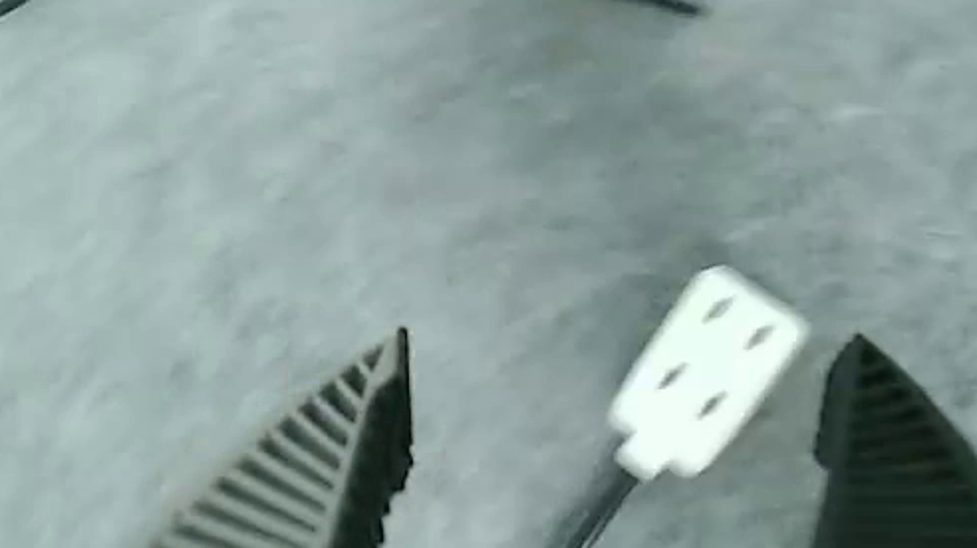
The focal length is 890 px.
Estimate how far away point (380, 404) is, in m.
0.108
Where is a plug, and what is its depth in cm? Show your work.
Location: (729, 338)
Edges: (648, 348), (749, 417)
Size in the image = sqrt((749 - 648)^2 + (417 - 348)^2) = 122 px
True size ≈ 3.1 cm
Distance = focal length * true size / size in the image = 890 * 3.1 / 122 = 22.6 cm
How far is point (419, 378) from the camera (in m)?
0.275
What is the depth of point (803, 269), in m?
0.249
